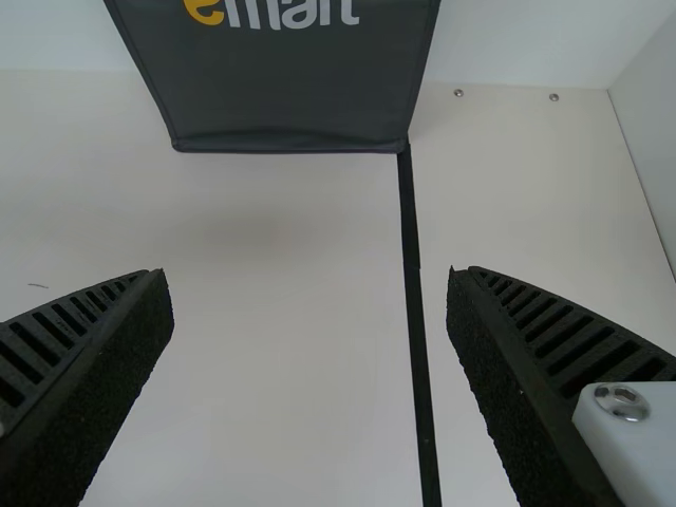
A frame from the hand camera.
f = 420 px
Camera distance of pixel (x=429, y=346)?
The camera is 17.1 inches from pixel (x=429, y=346).
Of pixel (x=135, y=373) and pixel (x=443, y=405), which sits deeper in the scene?
Pixel (x=443, y=405), by depth.
nearer the camera? pixel (x=480, y=305) or pixel (x=299, y=220)
That would be pixel (x=480, y=305).
